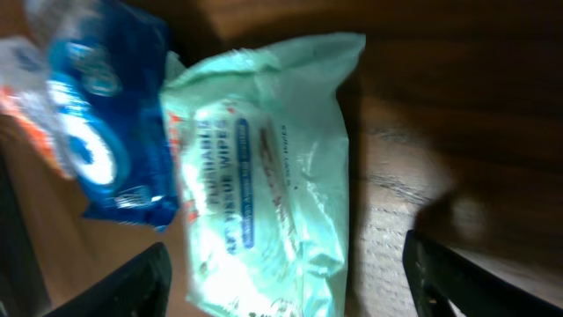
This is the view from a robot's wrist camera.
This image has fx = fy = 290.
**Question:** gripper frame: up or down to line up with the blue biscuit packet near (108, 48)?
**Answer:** up

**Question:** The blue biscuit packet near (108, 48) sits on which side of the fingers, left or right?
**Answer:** left

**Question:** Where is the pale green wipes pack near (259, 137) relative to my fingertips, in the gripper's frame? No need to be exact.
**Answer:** 1 centimetre left / 4 centimetres up / 1 centimetre forward

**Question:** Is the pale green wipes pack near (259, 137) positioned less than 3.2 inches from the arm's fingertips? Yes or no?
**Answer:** yes

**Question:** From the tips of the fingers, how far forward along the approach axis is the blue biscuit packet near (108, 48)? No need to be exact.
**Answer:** approximately 3 centimetres

